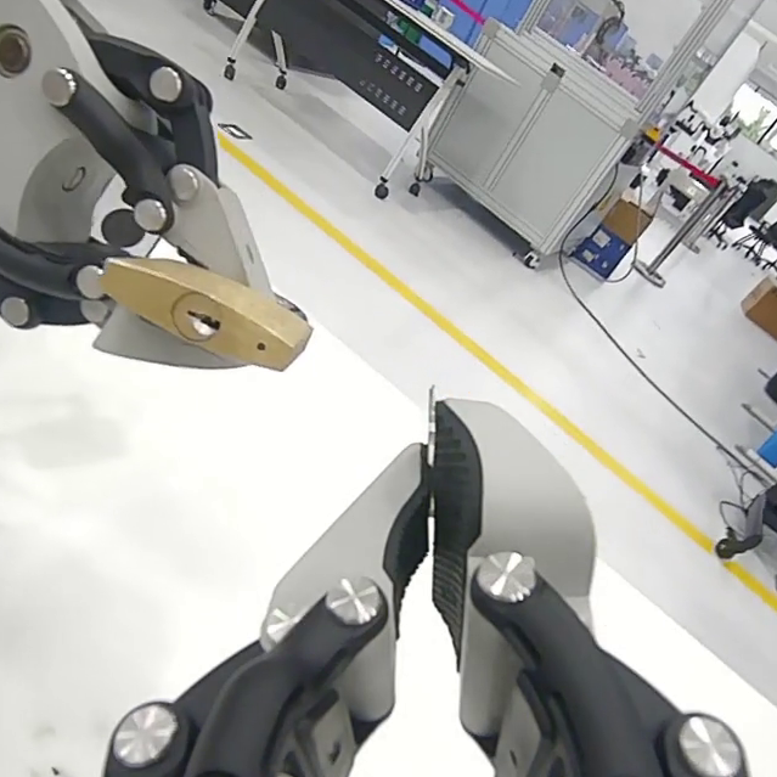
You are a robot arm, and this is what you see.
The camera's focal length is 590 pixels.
1. how long the padlock at (212, 314) is? Round it.
5 centimetres.
